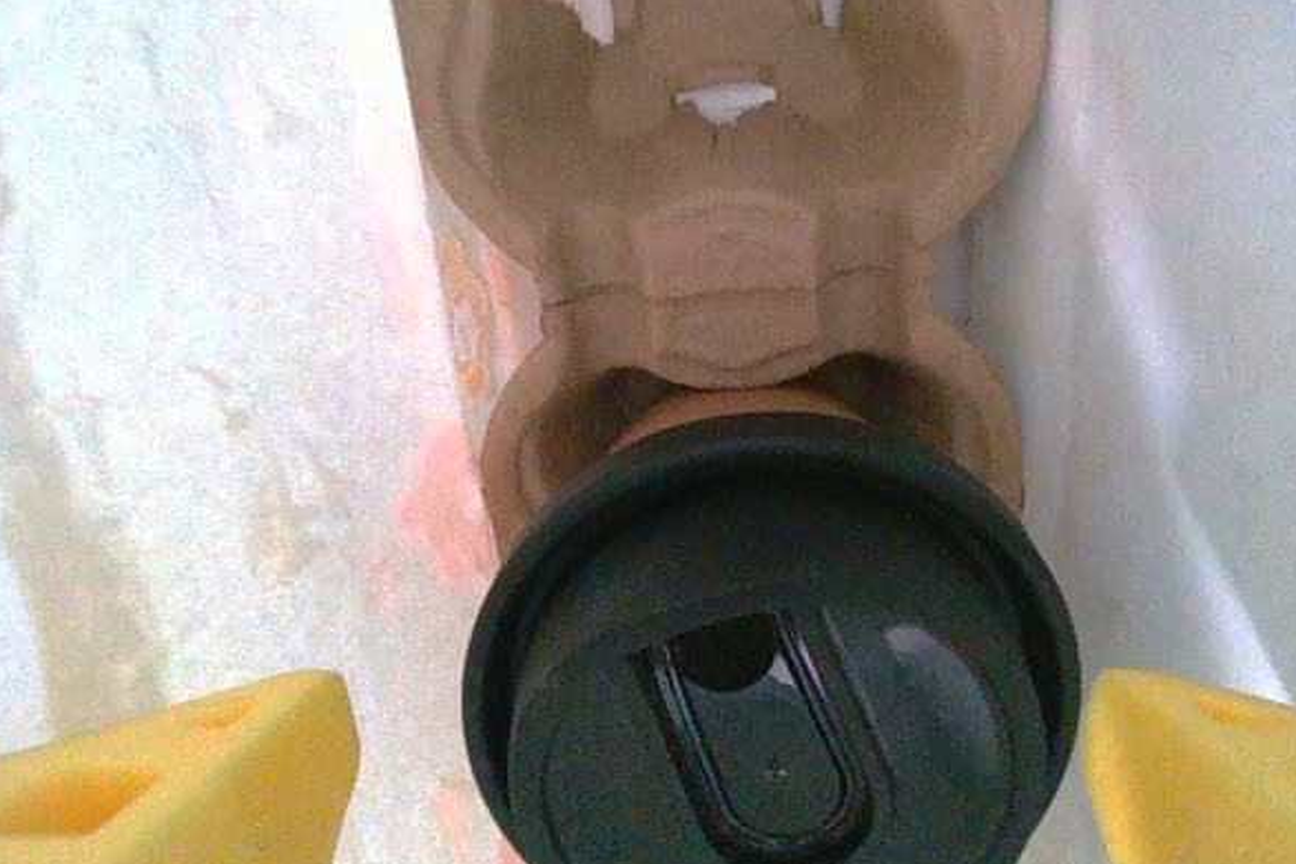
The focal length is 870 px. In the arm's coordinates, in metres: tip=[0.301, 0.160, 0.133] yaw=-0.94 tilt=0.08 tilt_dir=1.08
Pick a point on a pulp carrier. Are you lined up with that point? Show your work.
Pulp carrier: at (714, 184)
Spot straight below the gripper: (720, 663)
Offset right in the image ≈ -0.003 m
Offset up in the image ≈ 0.044 m
Image right, in the arm's axes = (cos(yaw), sin(yaw)) = (cos(-0.94), sin(-0.94)) = (0.590, -0.808)
Image up, in the arm's axes = (-sin(yaw), cos(yaw)) = (0.808, 0.590)
Move = offset right × image right + offset up × image up = -0.003 × (0.590, -0.808) + 0.044 × (0.808, 0.590) = (0.034, 0.028) m
Target = tip + move = (0.301, 0.160) + (0.034, 0.028) = (0.335, 0.188) m
Length of the move = √(0.034² + 0.028²) = 0.044 m
Lined up (within 0.02 m)? 0.044 ≥ 0.02, so no
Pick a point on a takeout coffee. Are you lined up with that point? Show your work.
Takeout coffee: at (769, 705)
Spot straight below the gripper: (720, 663)
Offset right in the image ≈ 0.005 m
Offset up in the image ≈ -0.006 m
Image right, in the arm's axes = (cos(yaw), sin(yaw)) = (cos(-0.94), sin(-0.94)) = (0.590, -0.808)
Image up, in the arm's axes = (-sin(yaw), cos(yaw)) = (0.808, 0.590)
Move = offset right × image right + offset up × image up = 0.005 × (0.590, -0.808) + (-0.006) × (0.808, 0.590) = (-0.002, -0.008) m
Target = tip + move = (0.301, 0.160) + (-0.002, -0.008) = (0.299, 0.152) m
Length of the move = √((-0.002)² + (-0.008)²) = 0.008 m
Lined up (within 0.02 m)? 0.008 < 0.02, so yes
